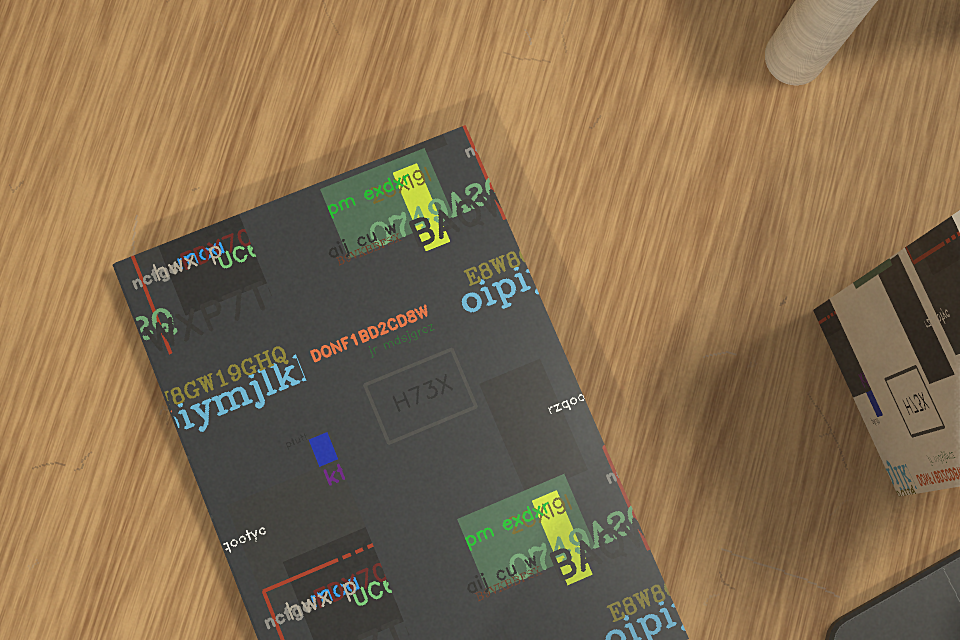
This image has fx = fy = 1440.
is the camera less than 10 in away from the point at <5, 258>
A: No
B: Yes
A
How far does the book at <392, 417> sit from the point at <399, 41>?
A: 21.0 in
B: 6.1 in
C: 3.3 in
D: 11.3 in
B
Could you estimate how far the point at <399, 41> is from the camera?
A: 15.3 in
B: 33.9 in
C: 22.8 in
C
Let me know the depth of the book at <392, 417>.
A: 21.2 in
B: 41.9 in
A
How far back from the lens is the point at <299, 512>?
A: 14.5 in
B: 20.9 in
B
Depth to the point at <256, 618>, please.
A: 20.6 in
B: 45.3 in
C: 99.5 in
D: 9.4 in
A
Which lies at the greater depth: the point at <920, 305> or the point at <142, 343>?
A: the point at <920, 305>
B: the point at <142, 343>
B
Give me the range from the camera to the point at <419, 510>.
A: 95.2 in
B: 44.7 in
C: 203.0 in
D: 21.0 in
D
